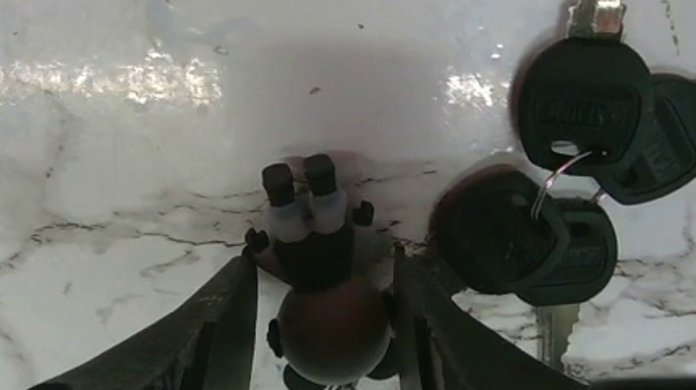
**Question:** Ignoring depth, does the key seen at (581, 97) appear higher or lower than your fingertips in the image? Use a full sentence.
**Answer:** The key seen at (581, 97) is higher in the image.

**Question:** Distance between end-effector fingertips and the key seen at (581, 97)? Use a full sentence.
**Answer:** From the end effector fingertips to the key seen at (581, 97) it is 68 millimeters.

